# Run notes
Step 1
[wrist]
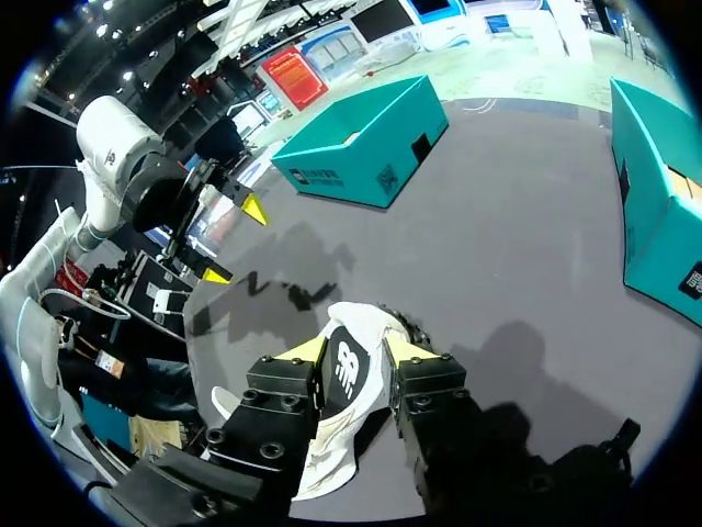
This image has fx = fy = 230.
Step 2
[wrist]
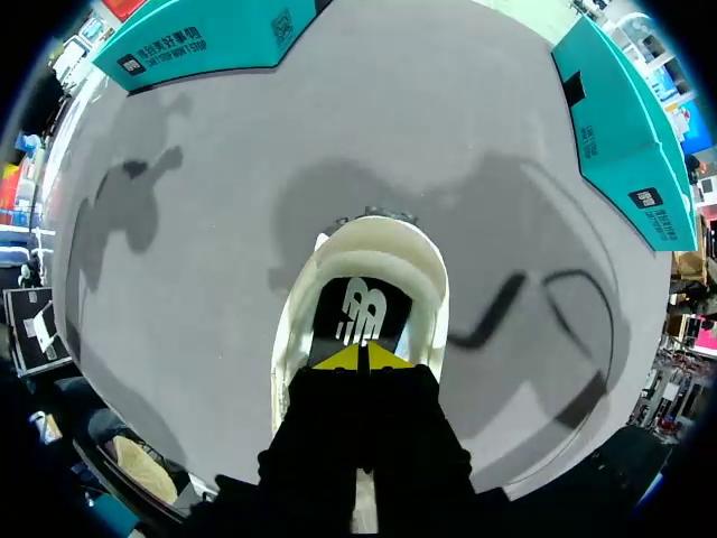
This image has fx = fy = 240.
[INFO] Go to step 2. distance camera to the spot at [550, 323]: 19.4cm
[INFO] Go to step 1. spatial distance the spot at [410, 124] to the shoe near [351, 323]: 37.9cm
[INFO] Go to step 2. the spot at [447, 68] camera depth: 19.9cm
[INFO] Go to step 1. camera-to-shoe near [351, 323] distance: 18.5cm
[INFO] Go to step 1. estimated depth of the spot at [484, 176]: 33.0cm
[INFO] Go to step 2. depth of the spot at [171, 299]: 18.9cm
